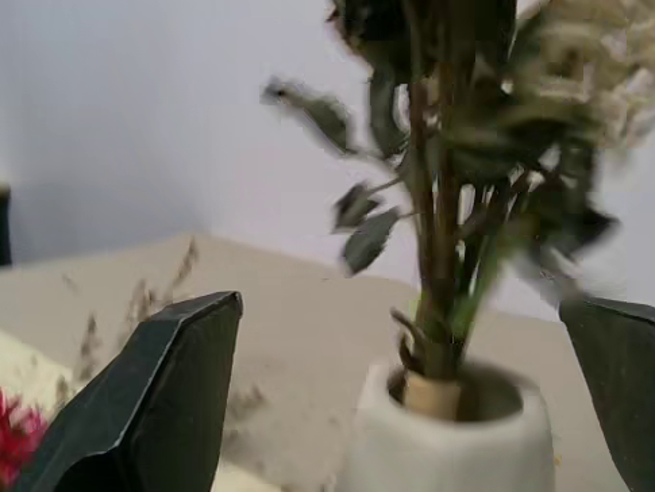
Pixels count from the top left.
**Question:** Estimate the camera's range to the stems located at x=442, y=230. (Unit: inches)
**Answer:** ~5.4 inches.

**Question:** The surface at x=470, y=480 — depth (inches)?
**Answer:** ~5.2 inches.

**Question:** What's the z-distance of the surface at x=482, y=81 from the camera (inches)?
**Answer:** ~4.8 inches.

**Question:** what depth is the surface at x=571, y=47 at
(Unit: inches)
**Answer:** ~4.2 inches.

